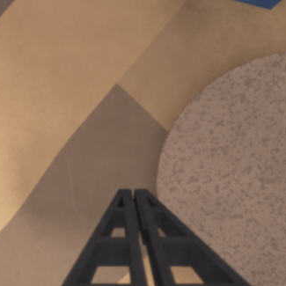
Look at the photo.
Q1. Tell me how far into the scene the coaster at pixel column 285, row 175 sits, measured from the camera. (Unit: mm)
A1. 124

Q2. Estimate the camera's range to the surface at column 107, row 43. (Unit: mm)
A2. 125

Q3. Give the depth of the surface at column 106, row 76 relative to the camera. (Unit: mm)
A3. 126

